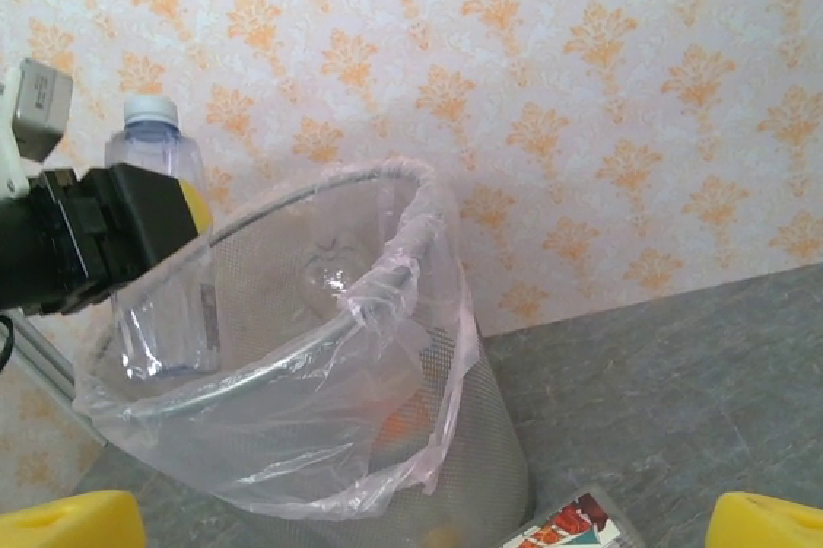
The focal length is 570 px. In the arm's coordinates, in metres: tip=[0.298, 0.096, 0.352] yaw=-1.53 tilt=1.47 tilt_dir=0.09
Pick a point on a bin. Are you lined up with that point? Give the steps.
Bin: at (447, 440)
Spot straight below the gripper: below the picture
Error right in the picture ≈ -0.054 m
Error up in the picture ≈ 0.178 m
Picture right, in the arm's axes = (cos(yaw), sin(yaw)) = (cos(-1.53), sin(-1.53)) = (0.041, -0.999)
Picture up, in the arm's axes = (-sin(yaw), cos(yaw)) = (0.999, 0.041)
Move = error right · picture right + error up · picture up = -0.054 · (0.041, -0.999) + 0.178 · (0.999, 0.041) = (0.176, 0.061) m
Goal = tip + move = (0.298, 0.096) + (0.176, 0.061) = (0.474, 0.157) m
Length of the move = √(0.176² + 0.061²) = 0.186 m
Lined up (within 0.02 m)? 0.186 ≥ 0.02, so no
